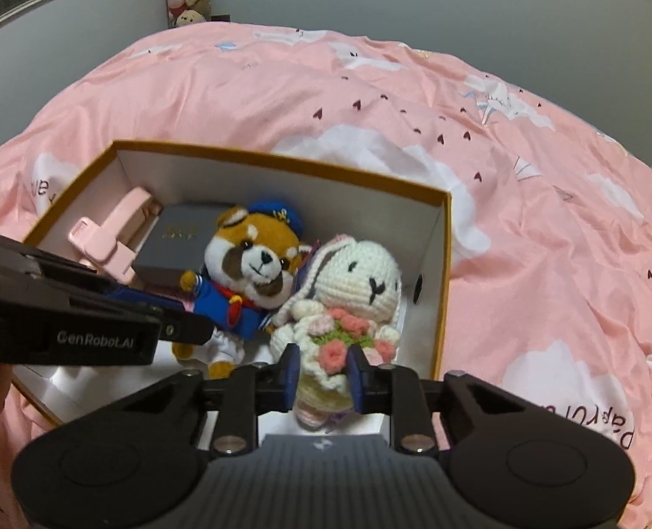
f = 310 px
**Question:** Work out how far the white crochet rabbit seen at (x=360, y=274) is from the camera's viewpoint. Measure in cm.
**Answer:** 20.0 cm

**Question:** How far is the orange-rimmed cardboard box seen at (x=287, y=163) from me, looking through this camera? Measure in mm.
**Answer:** 209 mm

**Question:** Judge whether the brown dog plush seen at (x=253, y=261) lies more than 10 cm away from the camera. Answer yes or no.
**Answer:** yes

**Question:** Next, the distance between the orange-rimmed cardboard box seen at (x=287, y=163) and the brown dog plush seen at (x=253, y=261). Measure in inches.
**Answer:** 2.8 in

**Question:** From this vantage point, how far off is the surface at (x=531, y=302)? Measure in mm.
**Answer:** 217 mm

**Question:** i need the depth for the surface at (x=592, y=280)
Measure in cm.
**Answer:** 26.3 cm

